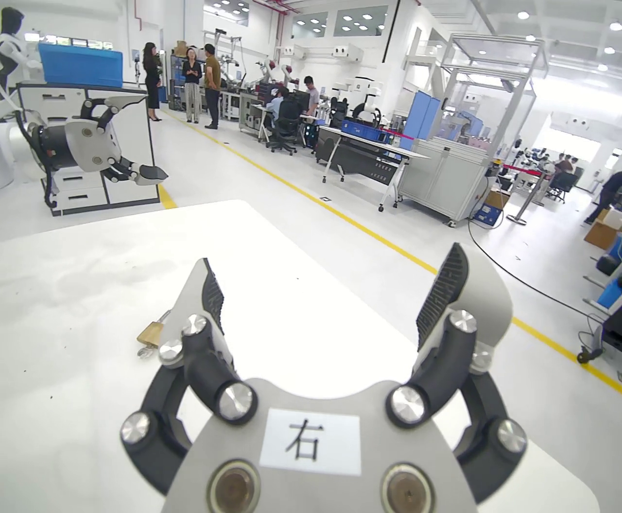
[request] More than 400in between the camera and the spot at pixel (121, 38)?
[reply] No
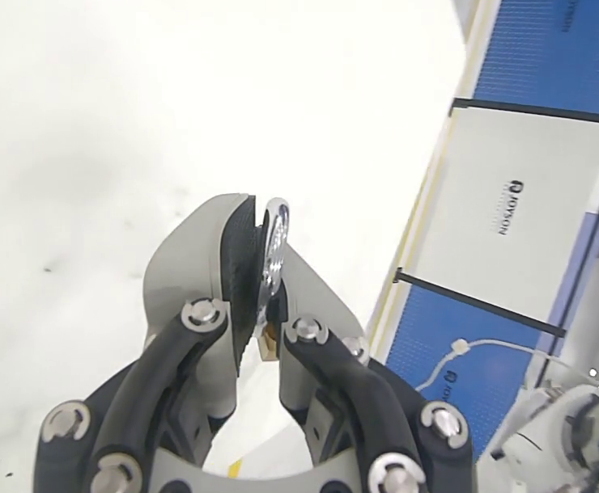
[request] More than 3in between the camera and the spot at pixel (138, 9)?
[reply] Yes
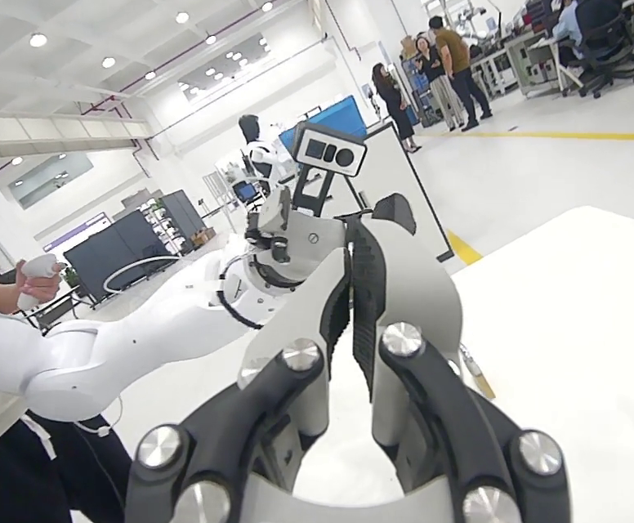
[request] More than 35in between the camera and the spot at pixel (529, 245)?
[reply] No
